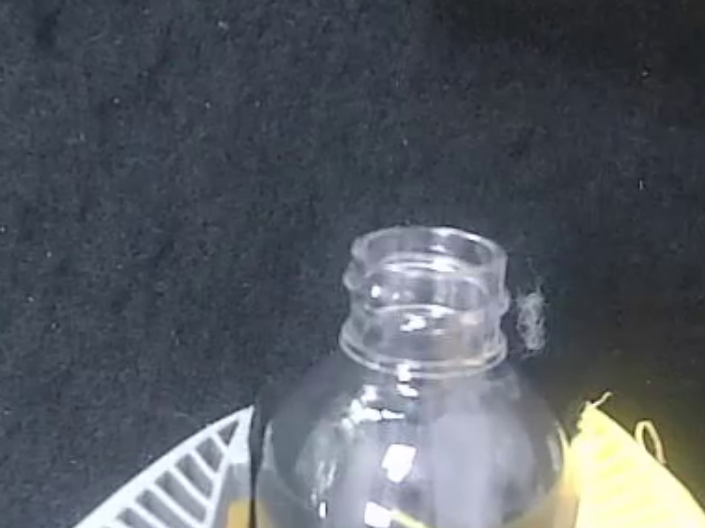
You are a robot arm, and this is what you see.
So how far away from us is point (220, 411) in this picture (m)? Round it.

0.18 meters.

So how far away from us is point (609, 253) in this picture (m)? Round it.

0.19 meters.

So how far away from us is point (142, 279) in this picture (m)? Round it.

0.19 meters.

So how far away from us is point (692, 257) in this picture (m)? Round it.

0.19 meters.

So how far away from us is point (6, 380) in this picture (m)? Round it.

0.18 meters.

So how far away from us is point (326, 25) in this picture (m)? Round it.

0.19 meters.

